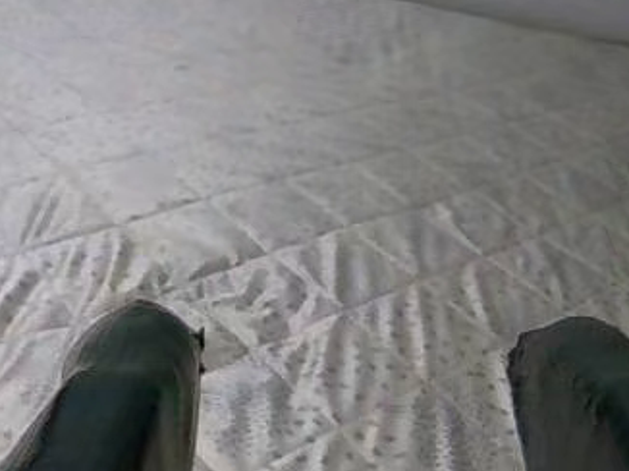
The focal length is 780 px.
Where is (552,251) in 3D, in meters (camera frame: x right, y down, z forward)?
(0.238, 0.018, 0.794)

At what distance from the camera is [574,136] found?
1019 mm

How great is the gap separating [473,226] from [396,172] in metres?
0.11

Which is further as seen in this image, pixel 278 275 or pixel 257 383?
pixel 278 275

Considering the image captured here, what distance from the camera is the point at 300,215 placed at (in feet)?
2.49

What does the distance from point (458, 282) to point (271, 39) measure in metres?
0.51

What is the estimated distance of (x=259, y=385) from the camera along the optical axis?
0.57 m

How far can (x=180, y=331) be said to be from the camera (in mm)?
91

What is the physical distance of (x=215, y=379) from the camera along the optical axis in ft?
1.86

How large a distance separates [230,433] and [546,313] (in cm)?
32.9

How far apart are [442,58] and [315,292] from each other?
0.59 metres

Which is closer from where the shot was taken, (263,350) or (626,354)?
(626,354)

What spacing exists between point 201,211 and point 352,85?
1.184 ft

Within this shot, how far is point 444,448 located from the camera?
1.814 feet

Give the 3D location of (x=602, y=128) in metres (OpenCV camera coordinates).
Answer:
(0.377, -0.138, 1.056)

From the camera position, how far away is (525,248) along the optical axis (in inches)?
31.14

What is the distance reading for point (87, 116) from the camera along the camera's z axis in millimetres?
837

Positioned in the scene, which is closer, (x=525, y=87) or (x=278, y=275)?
(x=278, y=275)

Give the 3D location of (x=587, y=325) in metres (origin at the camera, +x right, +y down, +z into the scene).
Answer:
(0.033, 0.011, 0.097)

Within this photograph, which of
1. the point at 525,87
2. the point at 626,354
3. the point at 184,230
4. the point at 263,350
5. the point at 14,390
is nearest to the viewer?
the point at 626,354

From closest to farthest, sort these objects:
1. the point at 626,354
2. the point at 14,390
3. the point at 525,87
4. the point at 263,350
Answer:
the point at 626,354
the point at 14,390
the point at 263,350
the point at 525,87

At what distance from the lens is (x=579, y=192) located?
2.969 ft

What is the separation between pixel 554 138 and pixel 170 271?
22.38 inches
